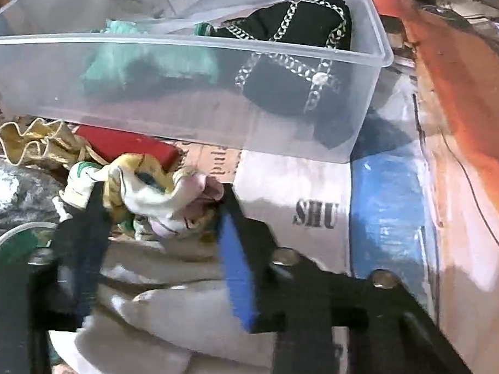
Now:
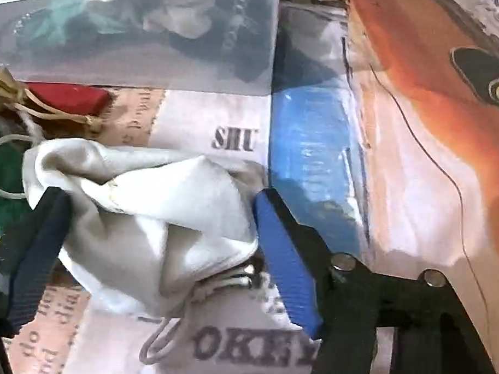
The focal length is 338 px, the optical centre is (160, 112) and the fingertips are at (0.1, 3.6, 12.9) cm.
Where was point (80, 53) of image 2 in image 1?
[141, 96]
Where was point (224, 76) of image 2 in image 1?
[303, 137]
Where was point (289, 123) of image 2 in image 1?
[368, 197]
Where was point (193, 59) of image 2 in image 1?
[269, 114]
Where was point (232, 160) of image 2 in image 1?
[313, 239]
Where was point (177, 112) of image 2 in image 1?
[256, 179]
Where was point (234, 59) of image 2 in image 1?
[314, 119]
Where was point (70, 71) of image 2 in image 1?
[130, 116]
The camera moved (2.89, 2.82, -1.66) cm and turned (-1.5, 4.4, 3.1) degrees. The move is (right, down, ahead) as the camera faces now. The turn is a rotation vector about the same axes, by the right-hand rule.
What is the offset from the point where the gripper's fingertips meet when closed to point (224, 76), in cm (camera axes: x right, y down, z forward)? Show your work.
In image 1: (303, 137)
Lens distortion: too large to triangulate
Estimated depth ≈ 19.2 cm
Right of the camera = (x − centre x) × depth ÷ focal length = (224 − 160) × 19.2 ÷ 338 = 3.6 cm
Down from the camera = (y − centre y) × depth ÷ focal length = (76 − 112) × 19.2 ÷ 338 = -2.0 cm
From the fingertips = (right, down, depth) − fingertips = (3.6, -2.0, 19.2) − (0.1, 3.6, 12.9) = (3.5, -5.6, 6.3) cm
Between the fingers? no
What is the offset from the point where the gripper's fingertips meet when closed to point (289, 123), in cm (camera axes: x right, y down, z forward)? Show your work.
In image 1: (368, 197)
Lens distortion: too large to triangulate
Estimated depth ≈ 17.3 cm
Right of the camera ≈ 6.9 cm
Down from the camera ≈ 0.6 cm
From the fingertips = (right, down, depth) − fingertips = (6.9, 0.6, 17.3) − (0.1, 3.6, 12.9) = (6.8, -3.0, 4.4) cm
Between the fingers? no
